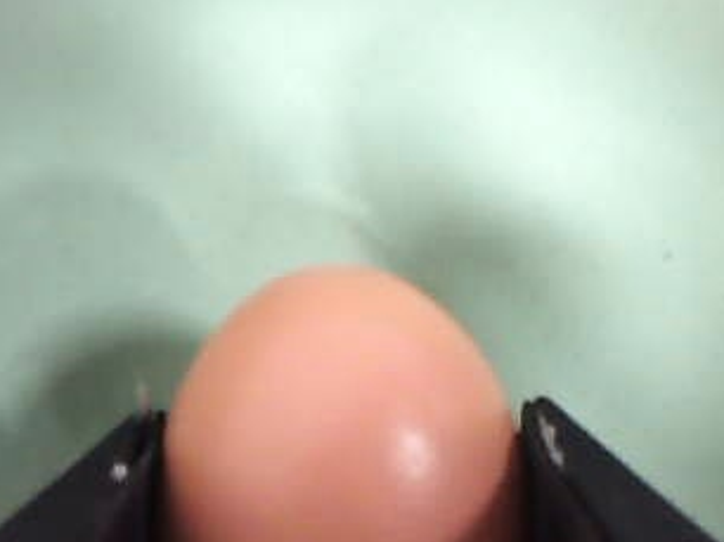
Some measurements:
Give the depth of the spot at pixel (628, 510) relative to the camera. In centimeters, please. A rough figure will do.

10cm

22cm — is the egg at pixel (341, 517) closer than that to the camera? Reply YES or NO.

YES

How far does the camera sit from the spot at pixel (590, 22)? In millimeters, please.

121mm

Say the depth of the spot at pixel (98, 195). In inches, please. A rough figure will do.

5in

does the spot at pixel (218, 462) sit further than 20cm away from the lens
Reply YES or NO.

NO

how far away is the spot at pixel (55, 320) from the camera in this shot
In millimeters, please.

137mm

